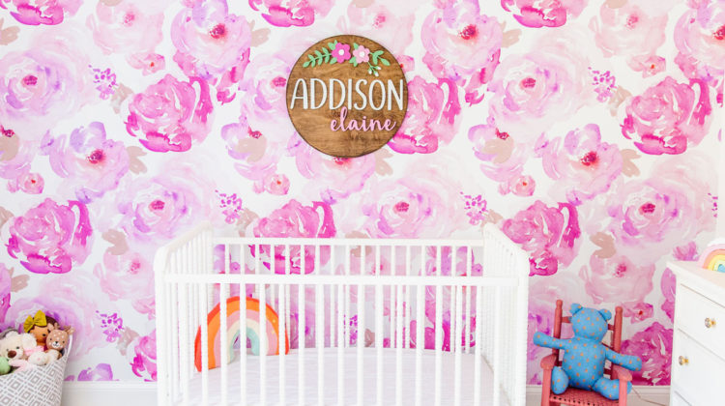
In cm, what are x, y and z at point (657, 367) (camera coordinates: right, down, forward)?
(127, 71, 261)

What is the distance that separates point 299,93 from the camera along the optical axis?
2.51 m

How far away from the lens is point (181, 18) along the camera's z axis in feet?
8.19

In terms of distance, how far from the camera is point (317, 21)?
250 cm

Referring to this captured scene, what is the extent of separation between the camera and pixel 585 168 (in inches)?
99.7

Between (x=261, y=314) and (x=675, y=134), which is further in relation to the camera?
(x=675, y=134)

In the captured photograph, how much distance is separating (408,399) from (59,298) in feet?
5.28

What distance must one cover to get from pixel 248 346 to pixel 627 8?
211 cm

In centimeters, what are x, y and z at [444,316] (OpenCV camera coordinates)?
(35, 49, 260)

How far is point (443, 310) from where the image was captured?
8.50ft

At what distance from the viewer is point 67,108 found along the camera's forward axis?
2.53m

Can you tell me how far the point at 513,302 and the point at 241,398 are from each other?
0.92 meters

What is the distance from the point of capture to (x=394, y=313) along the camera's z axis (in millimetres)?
2580

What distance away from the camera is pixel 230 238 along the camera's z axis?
2.48 meters

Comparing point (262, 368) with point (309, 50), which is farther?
point (309, 50)

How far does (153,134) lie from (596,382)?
1.98m

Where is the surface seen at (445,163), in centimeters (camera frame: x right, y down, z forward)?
(35, -16, 254)

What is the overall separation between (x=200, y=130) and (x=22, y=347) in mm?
1102

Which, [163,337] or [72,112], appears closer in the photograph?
[163,337]

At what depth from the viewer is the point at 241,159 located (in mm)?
2551

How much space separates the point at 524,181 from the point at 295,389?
4.13ft
